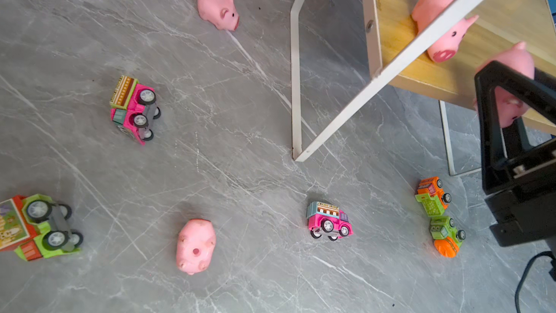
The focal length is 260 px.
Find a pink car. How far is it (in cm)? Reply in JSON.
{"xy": [327, 219], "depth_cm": 27.9}
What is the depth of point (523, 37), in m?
0.274
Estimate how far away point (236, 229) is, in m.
0.265
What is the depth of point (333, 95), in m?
0.358
